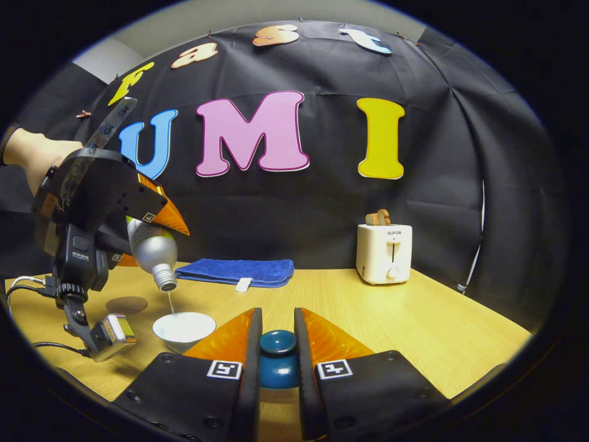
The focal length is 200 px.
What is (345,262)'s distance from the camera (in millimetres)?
676

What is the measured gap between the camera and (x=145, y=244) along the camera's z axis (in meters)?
0.197

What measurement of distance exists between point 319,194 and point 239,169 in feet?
0.925

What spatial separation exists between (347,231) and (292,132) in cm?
41.4

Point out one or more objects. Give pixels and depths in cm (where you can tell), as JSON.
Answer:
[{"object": "white teacup", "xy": [184, 327], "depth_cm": 19.6}, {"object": "wooden worktop", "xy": [374, 314], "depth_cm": 31.6}, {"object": "brown round coaster", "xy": [126, 305], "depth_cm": 26.8}, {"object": "water bottle", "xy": [153, 252]}, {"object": "cream toaster", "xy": [383, 252], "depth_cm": 44.9}, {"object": "teacup lid", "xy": [278, 359], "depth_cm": 8.2}]

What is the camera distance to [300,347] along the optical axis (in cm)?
8.1

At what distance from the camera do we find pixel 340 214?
639 mm

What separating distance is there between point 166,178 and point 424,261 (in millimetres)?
1033

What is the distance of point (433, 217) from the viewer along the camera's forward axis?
55.8 cm

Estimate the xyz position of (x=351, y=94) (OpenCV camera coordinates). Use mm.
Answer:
(203, -482, 516)

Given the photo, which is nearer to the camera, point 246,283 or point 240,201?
point 246,283

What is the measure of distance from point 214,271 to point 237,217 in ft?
0.745

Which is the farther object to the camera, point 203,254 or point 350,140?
point 203,254

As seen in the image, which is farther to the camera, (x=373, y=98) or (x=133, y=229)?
(x=373, y=98)

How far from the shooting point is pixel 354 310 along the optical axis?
0.341 m

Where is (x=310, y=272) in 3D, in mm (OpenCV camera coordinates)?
(58, 201, 651)

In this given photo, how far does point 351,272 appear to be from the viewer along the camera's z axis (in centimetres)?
62.0

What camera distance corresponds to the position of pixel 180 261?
0.721m
